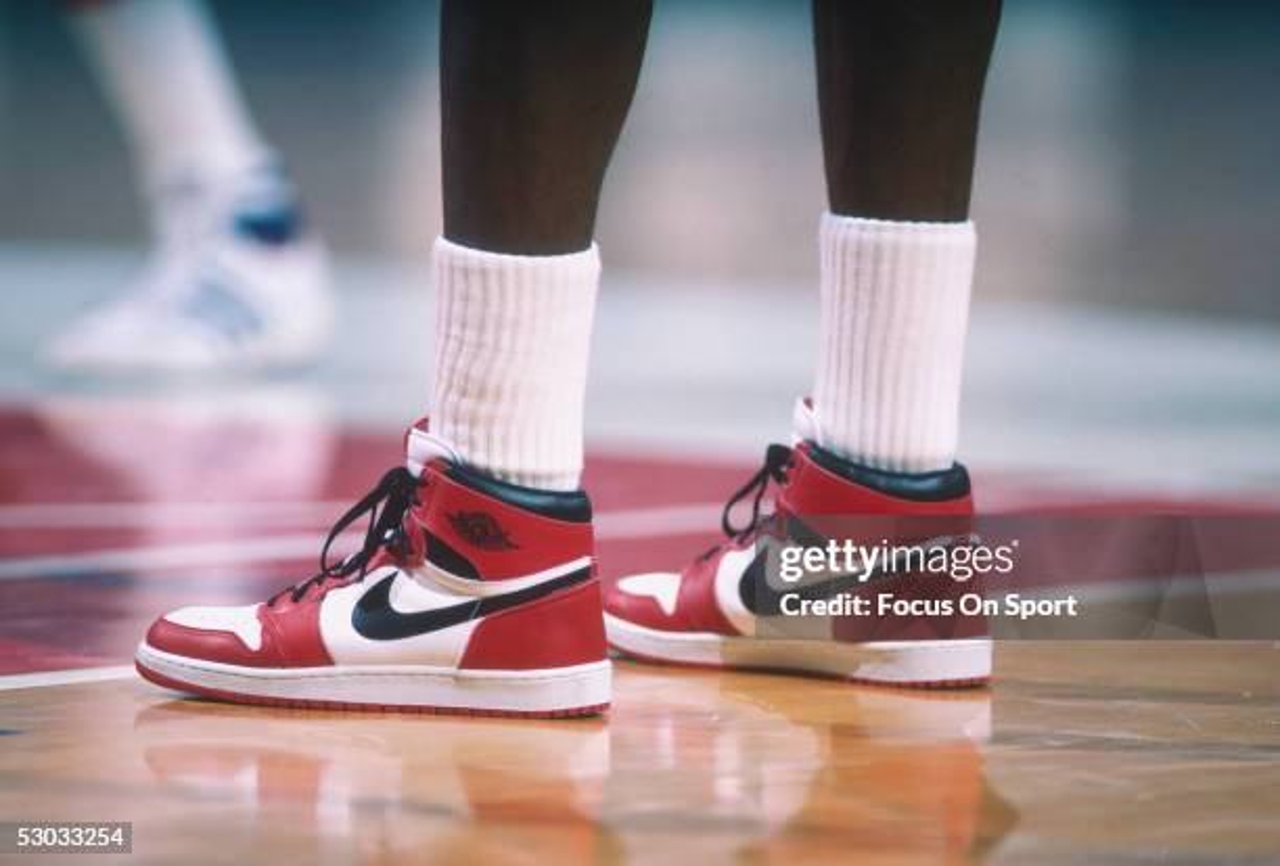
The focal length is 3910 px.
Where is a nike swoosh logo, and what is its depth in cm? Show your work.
Position in the image: (440, 618)
Opposite edges: (352, 624), (590, 576)
Apparent size = sqrt((590 - 352)^2 + (624 - 576)^2) = 243 px
Actual size ≈ 16.6 cm
Depth = focal length * actual size / apparent size = 3910 * 16.6 / 243 = 267.1 cm
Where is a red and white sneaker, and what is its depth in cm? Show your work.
Position in the image: (417, 609)
Opposite edges: (136, 664), (592, 576)
Apparent size = sqrt((592 - 136)^2 + (664 - 576)^2) = 464 px
Actual size ≈ 31.6 cm
Depth = focal length * actual size / apparent size = 3910 * 31.6 / 464 = 266.3 cm
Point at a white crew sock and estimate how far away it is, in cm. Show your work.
Position in the image: (892, 339)
Opposite edges: (887, 469), (898, 222)
Apparent size = sqrt((898 - 887)^2 + (469 - 222)^2) = 247 px
Actual size ≈ 17.7 cm
Depth = focal length * actual size / apparent size = 3910 * 17.7 / 247 = 280.2 cm
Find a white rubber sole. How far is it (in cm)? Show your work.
Position in the image: (390, 685)
Opposite edges: (139, 672), (607, 697)
Apparent size = sqrt((607 - 139)^2 + (697 - 672)^2) = 469 px
Actual size ≈ 31.9 cm
Depth = focal length * actual size / apparent size = 3910 * 31.9 / 469 = 265.9 cm
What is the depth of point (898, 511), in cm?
279.8
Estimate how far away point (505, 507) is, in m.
2.642
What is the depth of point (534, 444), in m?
2.652
